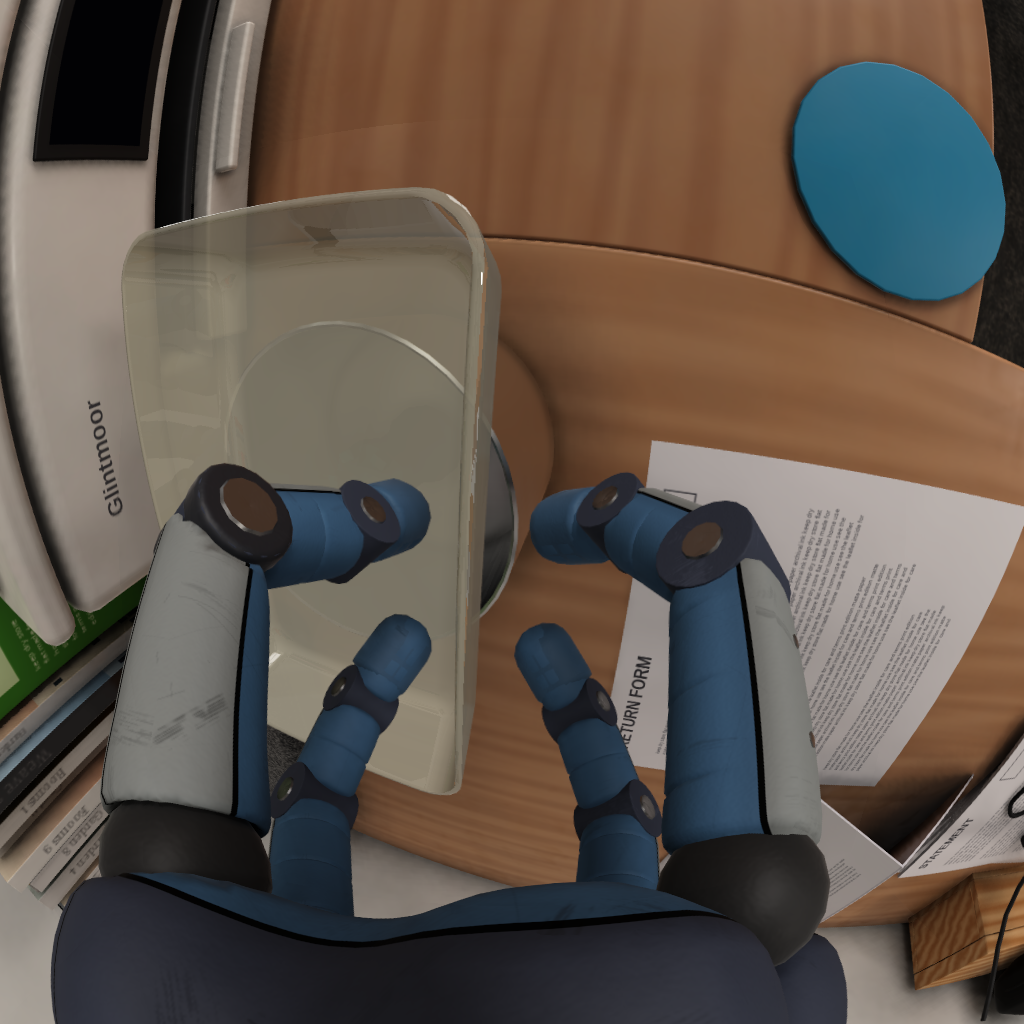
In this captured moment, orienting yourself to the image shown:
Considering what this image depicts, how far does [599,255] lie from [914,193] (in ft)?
0.433

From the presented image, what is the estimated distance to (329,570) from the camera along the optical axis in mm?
88

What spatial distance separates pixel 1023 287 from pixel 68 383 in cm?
129.5

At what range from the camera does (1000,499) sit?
15.4cm

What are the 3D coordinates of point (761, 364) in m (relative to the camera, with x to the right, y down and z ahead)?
(0.097, -0.057, 0.172)

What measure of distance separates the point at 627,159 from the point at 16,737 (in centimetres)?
47.1

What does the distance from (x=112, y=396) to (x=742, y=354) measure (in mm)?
257

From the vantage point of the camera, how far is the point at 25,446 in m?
0.127

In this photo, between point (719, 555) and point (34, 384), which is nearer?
point (719, 555)

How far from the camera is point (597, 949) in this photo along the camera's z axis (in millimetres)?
21

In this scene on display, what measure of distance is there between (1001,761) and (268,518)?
0.450 meters

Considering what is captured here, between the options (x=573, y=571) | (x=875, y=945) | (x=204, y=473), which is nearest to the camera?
(x=204, y=473)

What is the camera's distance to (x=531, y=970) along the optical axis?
0.065 feet

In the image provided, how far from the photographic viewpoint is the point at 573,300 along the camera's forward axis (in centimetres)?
18.3

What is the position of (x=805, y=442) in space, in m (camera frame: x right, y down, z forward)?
(0.119, -0.028, 0.179)

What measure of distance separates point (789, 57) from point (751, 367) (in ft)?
0.432

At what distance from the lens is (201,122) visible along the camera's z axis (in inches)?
6.01

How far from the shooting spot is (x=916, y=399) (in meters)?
0.155

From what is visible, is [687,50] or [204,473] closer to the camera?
[204,473]

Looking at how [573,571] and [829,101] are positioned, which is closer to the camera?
[829,101]

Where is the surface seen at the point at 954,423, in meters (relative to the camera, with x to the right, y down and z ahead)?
(0.187, -0.037, 0.152)

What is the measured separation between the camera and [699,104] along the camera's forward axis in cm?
13.4

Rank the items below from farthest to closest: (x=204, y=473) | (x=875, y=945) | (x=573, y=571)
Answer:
1. (x=875, y=945)
2. (x=573, y=571)
3. (x=204, y=473)
